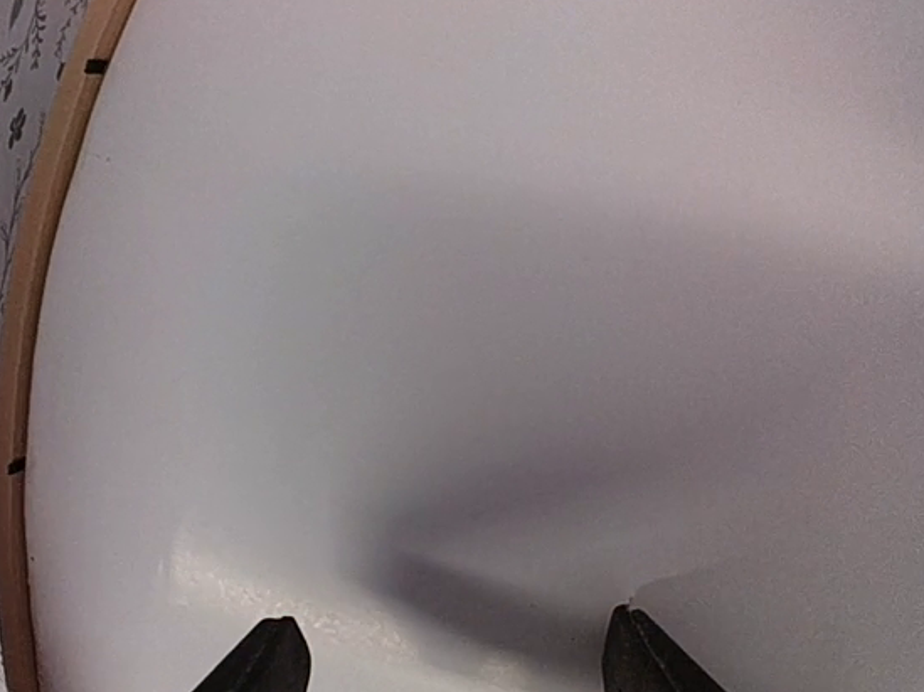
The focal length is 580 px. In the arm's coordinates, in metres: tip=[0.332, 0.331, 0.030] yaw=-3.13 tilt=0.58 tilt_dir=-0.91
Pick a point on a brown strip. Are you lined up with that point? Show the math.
Brown strip: at (9, 435)
Where the gripper would land: (463, 632)
Gap right in the image ~ -0.146 m
Gap up in the image ~ 0.031 m
Image right, in the arm's axes = (cos(yaw), sin(yaw)) = (cos(-3.13), sin(-3.13)) = (-1.000, -0.012)
Image up, in the arm's axes = (-sin(yaw), cos(yaw)) = (0.012, -1.000)
Move = gap right * image right + gap up * image up = -0.146 * (-1.000, -0.012) + 0.031 * (0.012, -1.000) = (0.146, -0.029) m
Target = tip + move = (0.332, 0.331) + (0.146, -0.029) = (0.478, 0.302) m
Length of the move = sqrt(0.146**2 + (-0.029)**2) = 0.149 m
Lined up (within 0.02 m)? 0.149 >= 0.02, so no
